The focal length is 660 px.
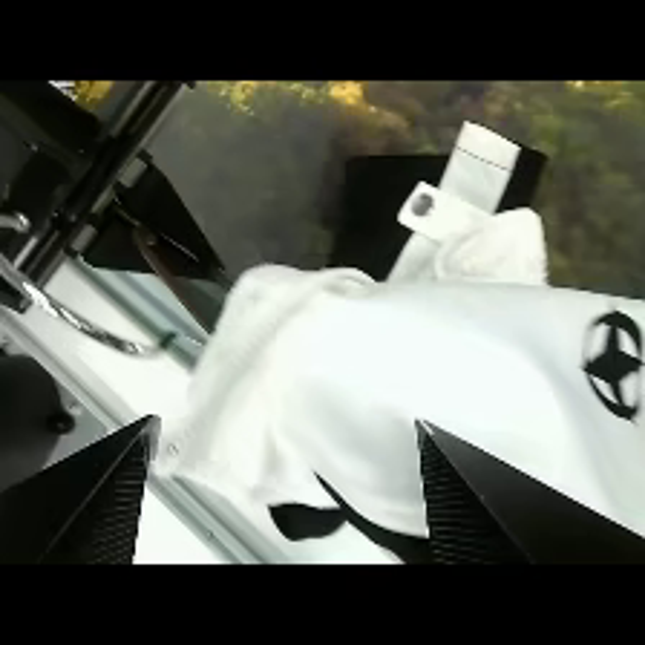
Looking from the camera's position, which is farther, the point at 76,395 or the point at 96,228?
the point at 76,395

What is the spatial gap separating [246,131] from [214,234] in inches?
3.11

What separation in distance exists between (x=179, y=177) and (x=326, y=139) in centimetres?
12.8

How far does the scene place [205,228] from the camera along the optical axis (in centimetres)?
50.6

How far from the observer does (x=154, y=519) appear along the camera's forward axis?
57.0cm

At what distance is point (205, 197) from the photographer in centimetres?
50.3

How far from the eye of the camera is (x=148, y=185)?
298 mm

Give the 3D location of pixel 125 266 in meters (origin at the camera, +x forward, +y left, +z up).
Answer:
(0.314, 0.073, 0.044)

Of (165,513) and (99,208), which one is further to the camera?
(165,513)

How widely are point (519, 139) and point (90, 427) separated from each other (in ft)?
1.34

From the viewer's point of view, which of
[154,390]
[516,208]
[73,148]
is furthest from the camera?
[154,390]

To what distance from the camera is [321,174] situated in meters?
0.45

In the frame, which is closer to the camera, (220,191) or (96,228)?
(96,228)

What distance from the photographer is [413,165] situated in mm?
411

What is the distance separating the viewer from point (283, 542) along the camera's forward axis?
20.20 inches

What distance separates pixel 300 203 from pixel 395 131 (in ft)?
0.26

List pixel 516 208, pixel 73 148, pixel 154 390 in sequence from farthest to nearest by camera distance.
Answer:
pixel 154 390, pixel 516 208, pixel 73 148

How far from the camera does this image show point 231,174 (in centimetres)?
48.8

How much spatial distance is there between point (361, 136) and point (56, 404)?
0.35m

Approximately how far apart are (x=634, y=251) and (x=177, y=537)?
0.40 m

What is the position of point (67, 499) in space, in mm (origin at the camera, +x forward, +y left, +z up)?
(84, 27, -18)

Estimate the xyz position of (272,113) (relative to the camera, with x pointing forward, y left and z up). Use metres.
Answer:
(0.465, 0.005, 0.172)

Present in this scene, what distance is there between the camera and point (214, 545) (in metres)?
0.54
